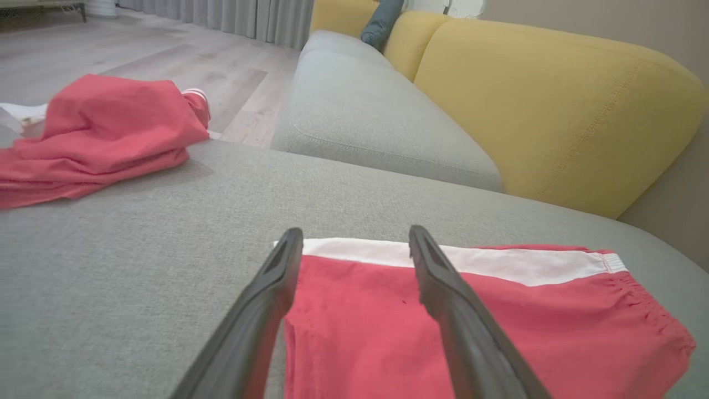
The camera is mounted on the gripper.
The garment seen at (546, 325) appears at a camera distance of 8.2 in.
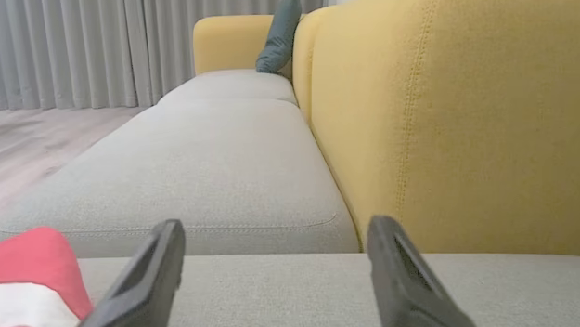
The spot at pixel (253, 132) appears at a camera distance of 42.0 in.
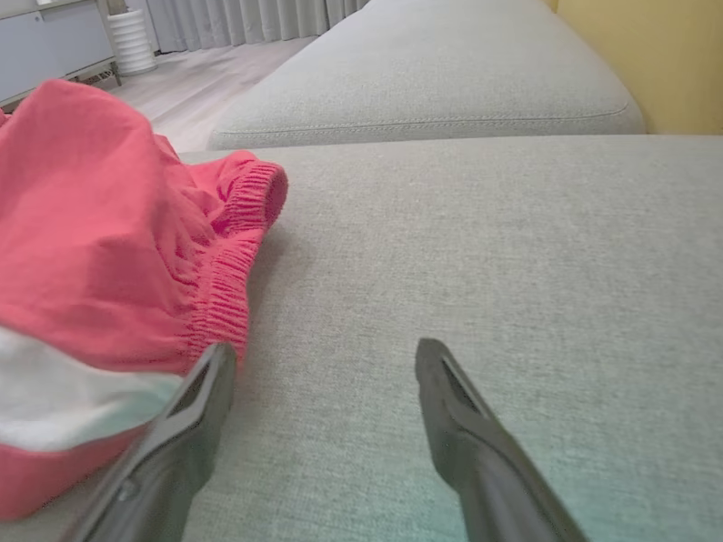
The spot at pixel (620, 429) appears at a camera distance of 5.4 in.
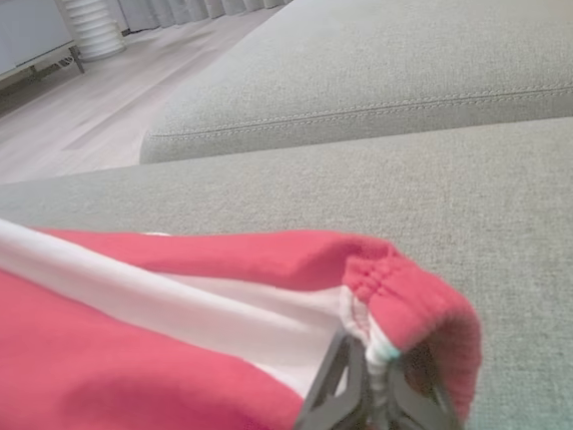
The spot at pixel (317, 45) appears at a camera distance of 24.0 in.
